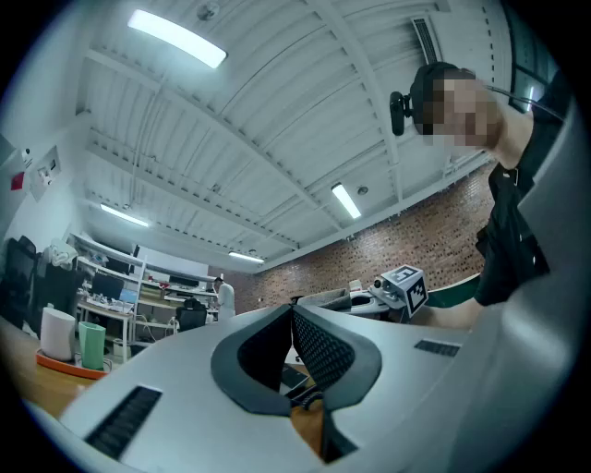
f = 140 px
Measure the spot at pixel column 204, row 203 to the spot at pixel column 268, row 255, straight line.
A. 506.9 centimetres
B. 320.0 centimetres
B. 320.0 centimetres
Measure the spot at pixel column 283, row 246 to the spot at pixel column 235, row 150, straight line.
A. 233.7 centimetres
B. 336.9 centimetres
B. 336.9 centimetres
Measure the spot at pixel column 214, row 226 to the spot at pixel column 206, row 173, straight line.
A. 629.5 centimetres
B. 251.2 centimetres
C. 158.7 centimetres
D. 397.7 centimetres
C. 158.7 centimetres
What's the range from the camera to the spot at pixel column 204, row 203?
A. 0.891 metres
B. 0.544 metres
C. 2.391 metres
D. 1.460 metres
C. 2.391 metres
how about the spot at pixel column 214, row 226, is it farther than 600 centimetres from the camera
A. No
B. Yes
A. No
